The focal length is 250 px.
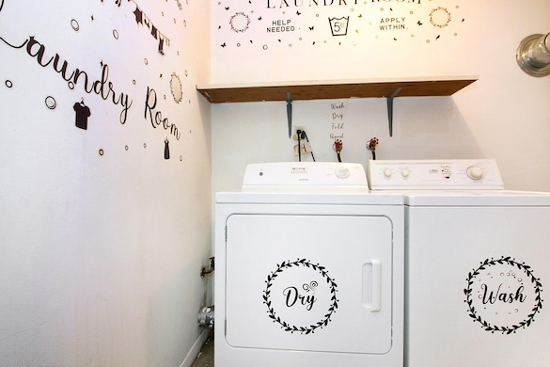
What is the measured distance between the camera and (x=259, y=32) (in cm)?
171

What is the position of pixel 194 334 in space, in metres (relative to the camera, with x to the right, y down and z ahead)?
(-0.46, 0.87, 1.40)

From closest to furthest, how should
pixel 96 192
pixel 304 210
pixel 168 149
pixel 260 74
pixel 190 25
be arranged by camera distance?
pixel 96 192 < pixel 304 210 < pixel 168 149 < pixel 190 25 < pixel 260 74

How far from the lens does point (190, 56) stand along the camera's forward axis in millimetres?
1402

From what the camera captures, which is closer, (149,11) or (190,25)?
(149,11)

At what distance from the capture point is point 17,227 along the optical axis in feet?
1.80

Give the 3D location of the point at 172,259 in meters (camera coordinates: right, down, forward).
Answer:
(-0.48, 0.36, 1.17)

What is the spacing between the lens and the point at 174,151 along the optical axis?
47.6 inches

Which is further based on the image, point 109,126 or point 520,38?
point 520,38

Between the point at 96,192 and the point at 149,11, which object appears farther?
the point at 149,11

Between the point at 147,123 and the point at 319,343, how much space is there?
1077 mm

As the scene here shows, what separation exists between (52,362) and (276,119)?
152 cm

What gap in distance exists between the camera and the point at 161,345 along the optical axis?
41.9 inches

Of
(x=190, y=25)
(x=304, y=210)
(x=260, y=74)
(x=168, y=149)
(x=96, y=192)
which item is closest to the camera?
(x=96, y=192)

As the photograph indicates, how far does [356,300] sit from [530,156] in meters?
1.62

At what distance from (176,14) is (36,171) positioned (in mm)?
1052

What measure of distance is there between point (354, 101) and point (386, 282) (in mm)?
1211

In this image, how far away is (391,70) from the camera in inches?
64.0

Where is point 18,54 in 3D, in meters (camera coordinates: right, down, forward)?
(-0.55, -0.28, 0.55)

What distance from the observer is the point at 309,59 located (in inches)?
66.0

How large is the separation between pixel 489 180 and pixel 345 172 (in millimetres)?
769

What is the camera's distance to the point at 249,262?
927 mm

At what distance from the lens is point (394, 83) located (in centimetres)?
138
